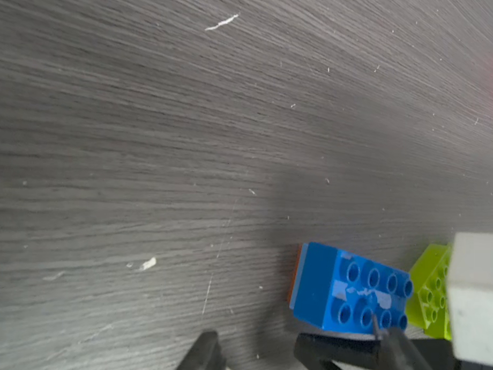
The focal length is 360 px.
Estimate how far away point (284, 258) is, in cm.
20.9
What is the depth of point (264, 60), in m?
0.207
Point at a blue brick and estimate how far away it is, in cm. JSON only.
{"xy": [353, 295], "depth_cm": 17.4}
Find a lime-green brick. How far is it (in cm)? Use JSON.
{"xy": [433, 292], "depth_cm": 28.8}
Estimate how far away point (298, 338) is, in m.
0.191
